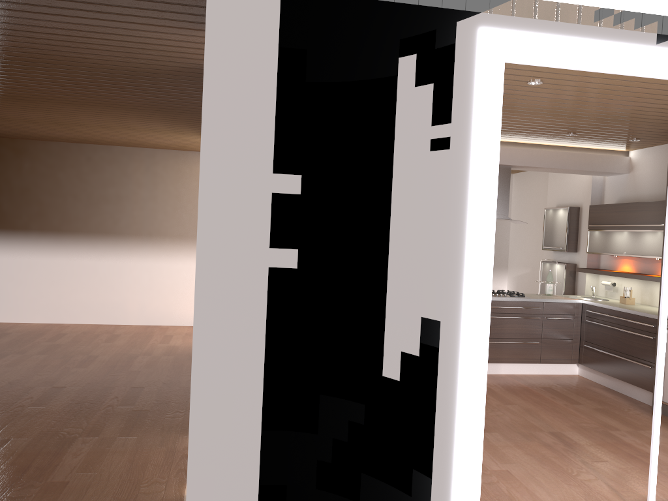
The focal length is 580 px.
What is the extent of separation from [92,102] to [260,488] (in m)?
4.29

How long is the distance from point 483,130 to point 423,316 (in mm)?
997

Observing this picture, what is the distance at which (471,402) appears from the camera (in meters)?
3.00

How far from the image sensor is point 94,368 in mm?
6099

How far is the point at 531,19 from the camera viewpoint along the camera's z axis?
2.97m

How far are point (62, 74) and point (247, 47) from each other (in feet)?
8.39

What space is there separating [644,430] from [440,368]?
120 inches

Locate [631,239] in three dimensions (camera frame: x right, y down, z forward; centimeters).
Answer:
(328, -12, 639)

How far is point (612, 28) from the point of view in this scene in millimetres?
3047

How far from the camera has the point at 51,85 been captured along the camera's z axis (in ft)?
16.3

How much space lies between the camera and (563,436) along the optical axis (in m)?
4.68

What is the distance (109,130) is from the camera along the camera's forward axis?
7.28 meters

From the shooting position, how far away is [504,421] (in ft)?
16.4

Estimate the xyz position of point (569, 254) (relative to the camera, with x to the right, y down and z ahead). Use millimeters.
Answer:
(3182, 48, 7806)

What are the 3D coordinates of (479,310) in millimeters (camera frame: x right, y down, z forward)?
(753, 313, 3002)

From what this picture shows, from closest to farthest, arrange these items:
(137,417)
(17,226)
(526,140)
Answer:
1. (137,417)
2. (526,140)
3. (17,226)

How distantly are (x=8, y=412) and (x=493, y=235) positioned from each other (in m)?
4.01

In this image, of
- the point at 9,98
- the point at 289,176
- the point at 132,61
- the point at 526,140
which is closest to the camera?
the point at 289,176

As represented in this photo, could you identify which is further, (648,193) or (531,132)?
(648,193)

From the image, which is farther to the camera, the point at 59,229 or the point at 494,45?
the point at 59,229

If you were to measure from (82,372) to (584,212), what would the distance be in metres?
6.30

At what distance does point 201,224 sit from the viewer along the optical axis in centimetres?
273

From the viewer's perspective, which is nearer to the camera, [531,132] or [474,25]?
[474,25]
